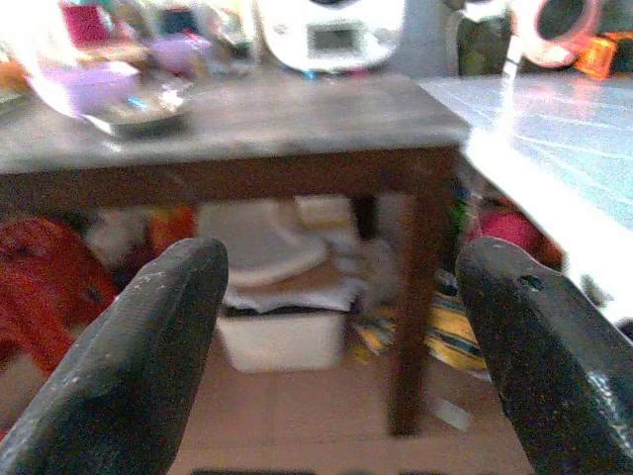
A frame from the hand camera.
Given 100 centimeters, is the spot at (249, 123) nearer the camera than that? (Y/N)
Y.

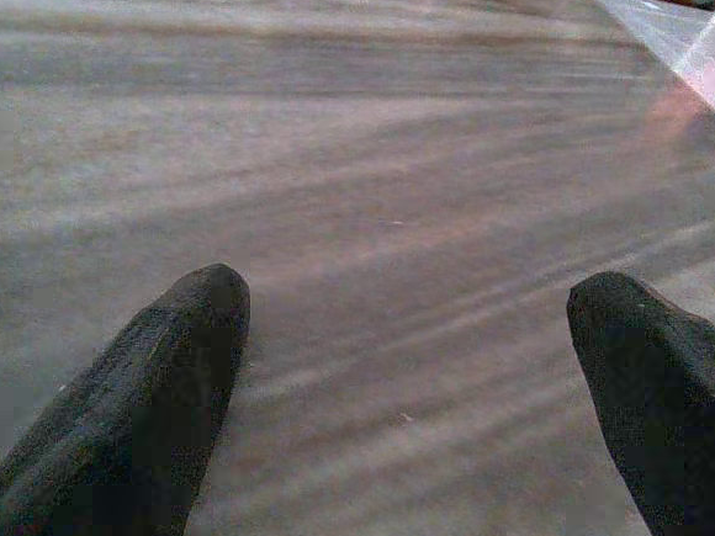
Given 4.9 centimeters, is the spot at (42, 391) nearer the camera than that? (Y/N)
N.

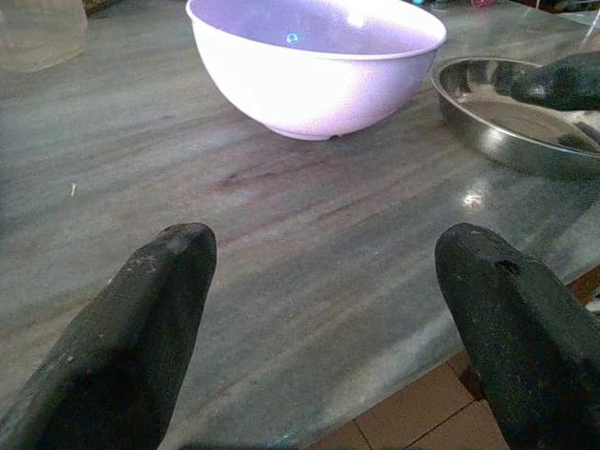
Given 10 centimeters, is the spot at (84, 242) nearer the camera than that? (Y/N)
N.

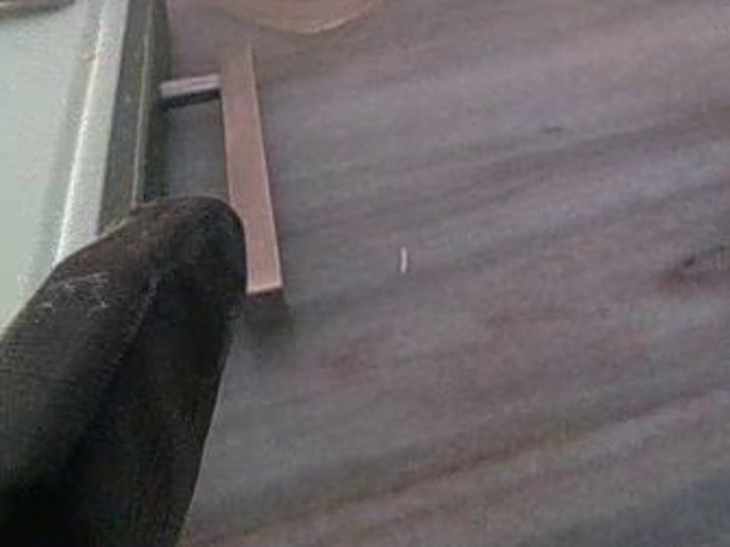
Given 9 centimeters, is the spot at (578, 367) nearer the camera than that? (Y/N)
N.

